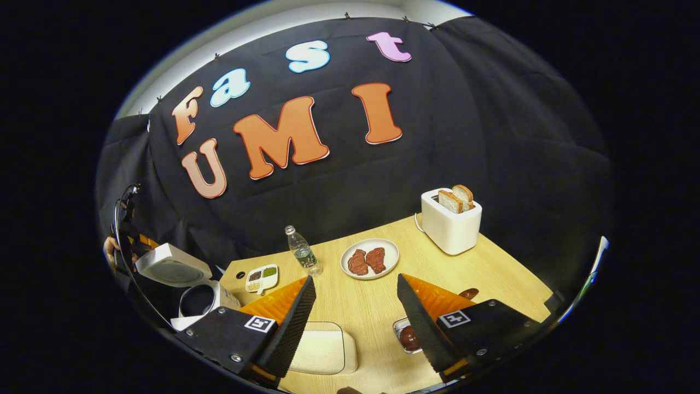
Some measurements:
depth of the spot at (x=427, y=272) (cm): 44.6
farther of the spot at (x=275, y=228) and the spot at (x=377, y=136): spot at (x=275, y=228)
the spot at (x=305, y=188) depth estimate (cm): 73.4
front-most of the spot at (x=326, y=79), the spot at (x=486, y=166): spot at (x=326, y=79)
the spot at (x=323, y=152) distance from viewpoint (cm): 67.7
